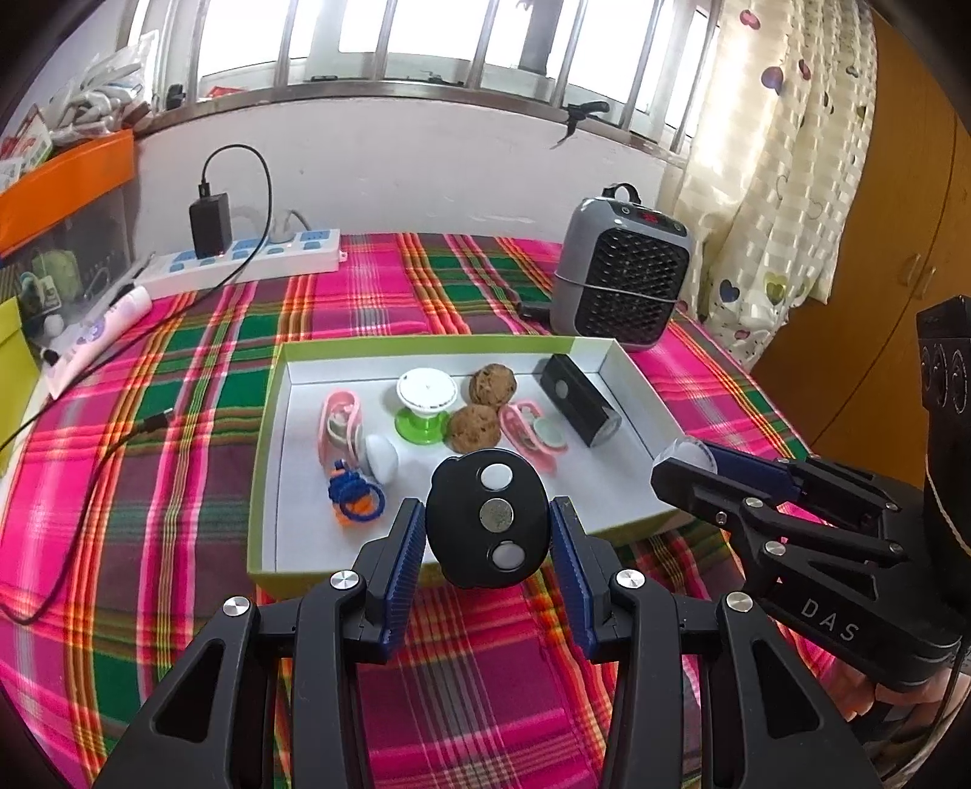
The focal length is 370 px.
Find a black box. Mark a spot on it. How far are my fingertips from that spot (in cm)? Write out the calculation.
Where the fingertips would meet: pixel (484, 509), depth ≈ 13.1 cm
Black box: pixel (577, 401), depth ≈ 23.9 cm
Ahead = object depth − fingertip depth = 23.9 − 13.1 = 10.8 cm
Right of the fingertips ≈ 6.0 cm
Down from the fingertips ≈ -4.2 cm
Total distance = √(ahead² + right² + down²) = √(10.8² + 6.0² + (-4.2)²) = 13.0 cm
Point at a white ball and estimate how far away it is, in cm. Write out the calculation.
Position in the image: (381, 456)
Edge pixels: (374, 434), (389, 483)
Span in the image = √((389 − 374)² + (483 − 434)²) = 51 px
Real span ≈ 2.6 cm
Depth = focal length × real span / span in the image = 370 × 2.6 / 51 = 18.9 cm
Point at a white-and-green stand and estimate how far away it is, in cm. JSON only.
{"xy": [425, 401], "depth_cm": 19.6}
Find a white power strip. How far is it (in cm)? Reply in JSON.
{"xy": [261, 261], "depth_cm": 31.2}
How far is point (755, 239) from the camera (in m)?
0.534
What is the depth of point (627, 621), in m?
0.068
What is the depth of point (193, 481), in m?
0.165
